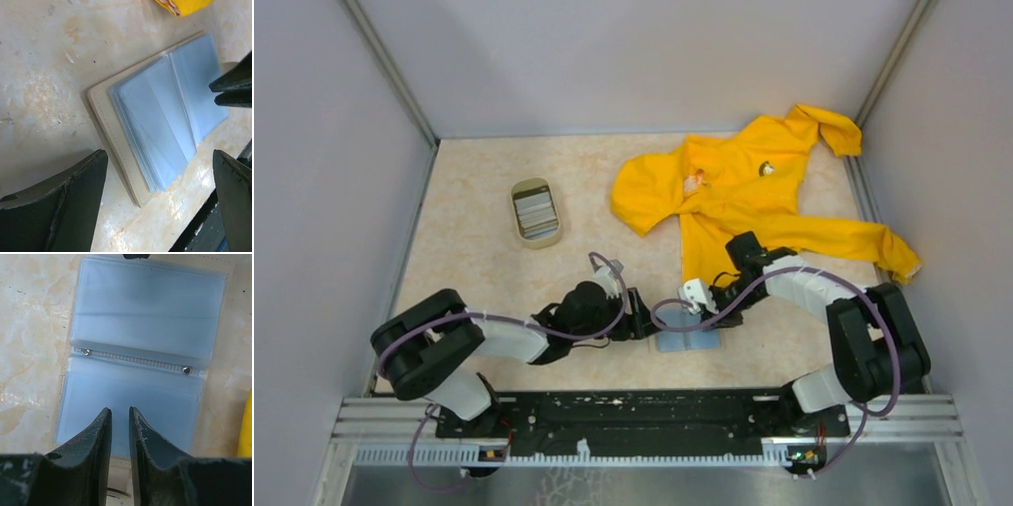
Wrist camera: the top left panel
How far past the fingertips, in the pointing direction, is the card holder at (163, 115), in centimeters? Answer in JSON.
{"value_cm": 4.7}
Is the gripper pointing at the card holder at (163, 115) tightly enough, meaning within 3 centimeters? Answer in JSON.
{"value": true}
